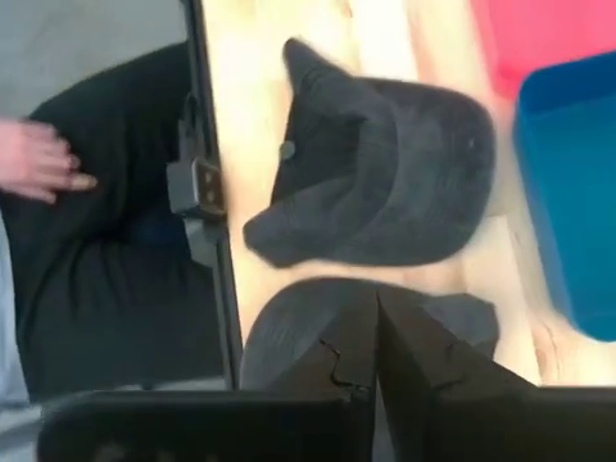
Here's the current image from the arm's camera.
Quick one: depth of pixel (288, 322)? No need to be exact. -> 0.34 m
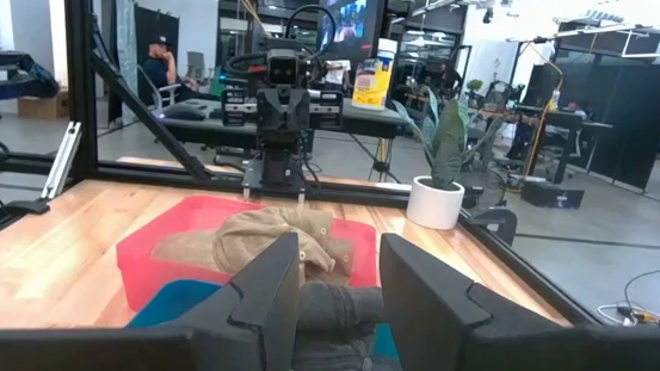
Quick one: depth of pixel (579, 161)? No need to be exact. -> 4.89 m
